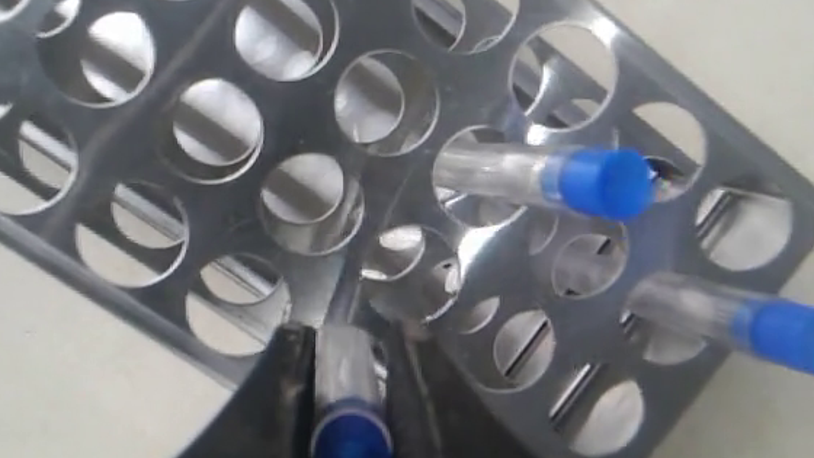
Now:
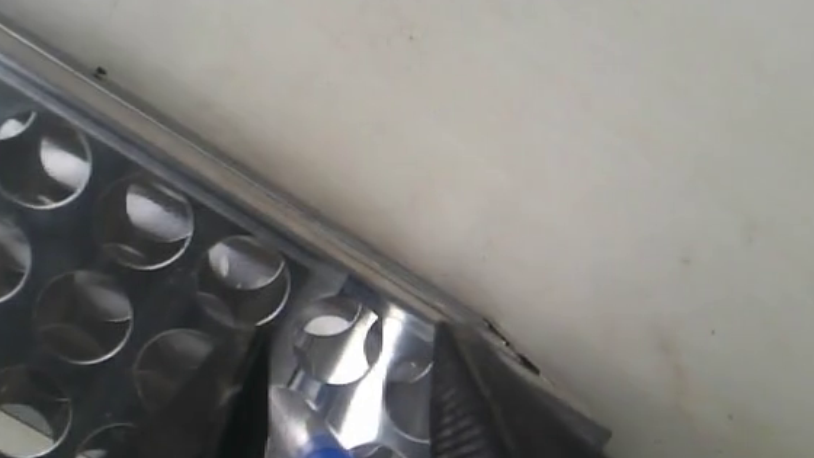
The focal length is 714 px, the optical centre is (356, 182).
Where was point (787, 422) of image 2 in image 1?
out of view
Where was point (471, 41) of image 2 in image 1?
out of view
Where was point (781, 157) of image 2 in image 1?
out of view
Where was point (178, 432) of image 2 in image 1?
on the gripper
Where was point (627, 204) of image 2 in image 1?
[798, 56]
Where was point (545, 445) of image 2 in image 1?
on the gripper
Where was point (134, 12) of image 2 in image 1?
out of view
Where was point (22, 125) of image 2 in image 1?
out of view
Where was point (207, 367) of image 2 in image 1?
on the gripper
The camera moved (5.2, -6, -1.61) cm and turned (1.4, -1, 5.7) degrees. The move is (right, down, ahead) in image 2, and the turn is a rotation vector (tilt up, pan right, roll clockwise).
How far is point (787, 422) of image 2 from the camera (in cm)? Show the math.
Match in image 1: out of view, so can't triangulate
Depth: about 27.4 cm
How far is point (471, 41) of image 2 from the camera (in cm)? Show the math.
Match in image 1: out of view, so can't triangulate
Depth: about 24.9 cm
